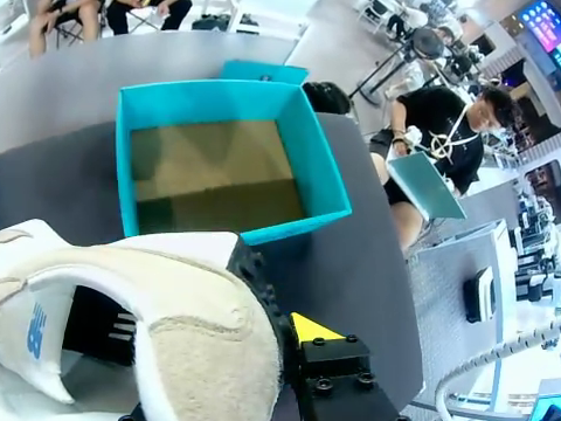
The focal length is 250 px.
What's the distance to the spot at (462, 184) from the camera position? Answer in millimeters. Approximately 1072 millimeters.
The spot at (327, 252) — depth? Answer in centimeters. Close to 56.3 centimeters.
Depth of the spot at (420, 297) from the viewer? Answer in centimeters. It's 178.5 centimeters away.
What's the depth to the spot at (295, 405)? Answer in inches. It's roughly 16.3 inches from the lens.
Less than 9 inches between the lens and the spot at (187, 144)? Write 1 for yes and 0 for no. 0
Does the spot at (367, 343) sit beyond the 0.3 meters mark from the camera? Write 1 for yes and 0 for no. 1
